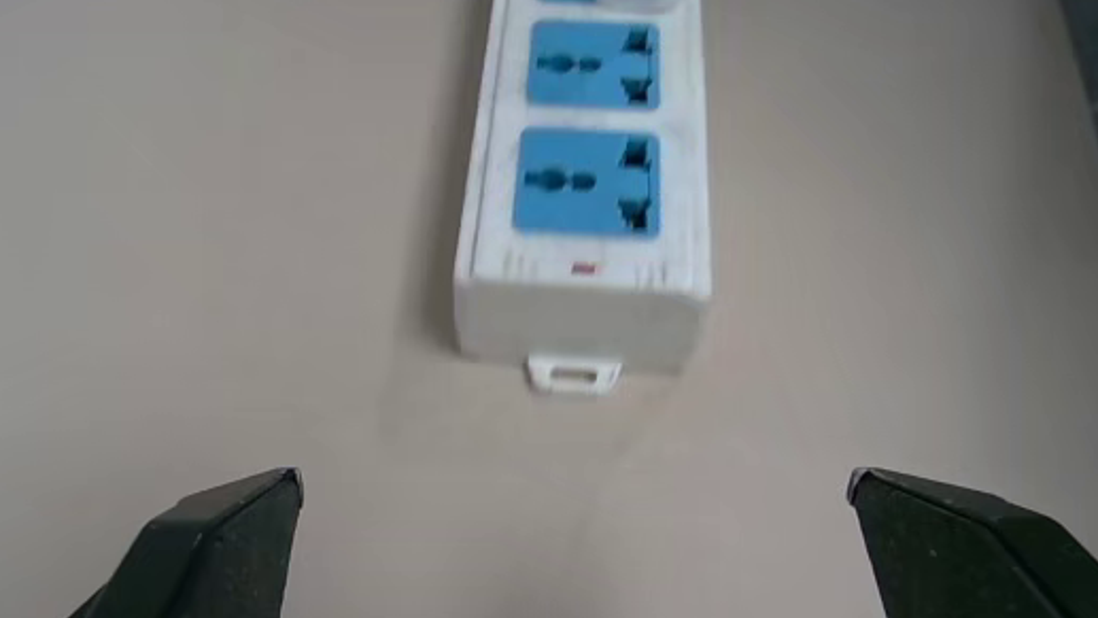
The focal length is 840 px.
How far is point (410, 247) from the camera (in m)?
0.228
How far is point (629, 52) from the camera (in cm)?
21.1
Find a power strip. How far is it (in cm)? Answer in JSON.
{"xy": [582, 281], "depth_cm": 18.0}
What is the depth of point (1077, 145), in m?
0.235
